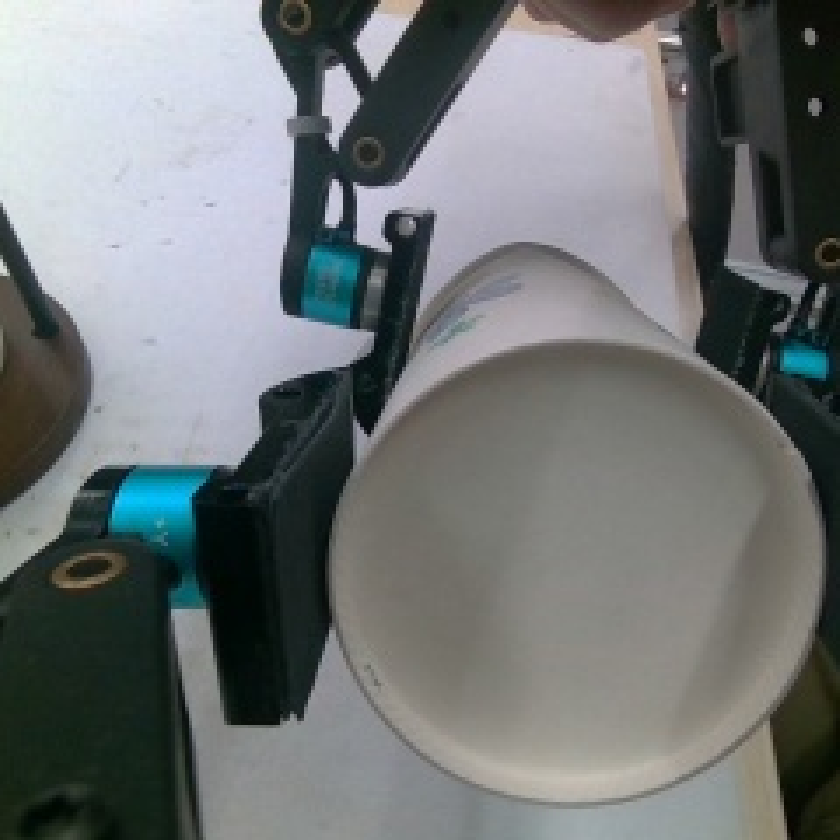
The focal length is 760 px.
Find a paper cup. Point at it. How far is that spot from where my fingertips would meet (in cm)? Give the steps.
Where the fingertips would meet: pixel (555, 470), depth ~ 11.4 cm
Paper cup: pixel (579, 544), depth ~ 8.1 cm
Forward = object depth - fingertip depth = 8.1 - 11.4 = -3.3 cm
Right of the fingertips ~ 0.0 cm
Down from the fingertips ~ 0.6 cm
Distance = sqrt(forward**2 + right**2 + down**2) = sqrt((-3.3)**2 + 0.0**2 + 0.6**2) = 3.4 cm
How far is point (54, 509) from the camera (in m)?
0.223
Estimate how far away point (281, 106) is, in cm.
36.5
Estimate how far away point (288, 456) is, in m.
0.083
